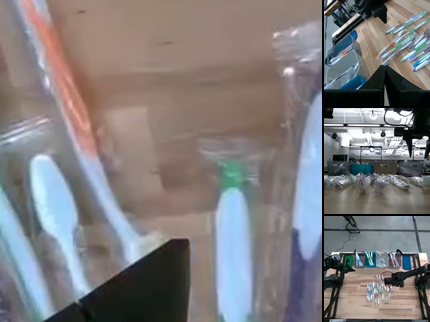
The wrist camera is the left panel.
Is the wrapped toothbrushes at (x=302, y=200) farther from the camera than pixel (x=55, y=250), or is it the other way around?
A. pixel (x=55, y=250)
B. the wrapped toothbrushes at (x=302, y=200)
A. pixel (x=55, y=250)

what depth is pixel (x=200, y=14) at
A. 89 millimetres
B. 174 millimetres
B. 174 millimetres

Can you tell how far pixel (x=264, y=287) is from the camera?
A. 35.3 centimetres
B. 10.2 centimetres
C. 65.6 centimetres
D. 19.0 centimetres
D. 19.0 centimetres

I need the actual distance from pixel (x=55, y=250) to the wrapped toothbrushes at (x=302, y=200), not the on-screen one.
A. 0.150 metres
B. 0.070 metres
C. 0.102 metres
C. 0.102 metres

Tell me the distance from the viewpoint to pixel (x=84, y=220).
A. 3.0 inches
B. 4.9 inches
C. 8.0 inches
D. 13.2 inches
C. 8.0 inches

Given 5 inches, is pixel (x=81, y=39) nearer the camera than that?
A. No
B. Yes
A. No

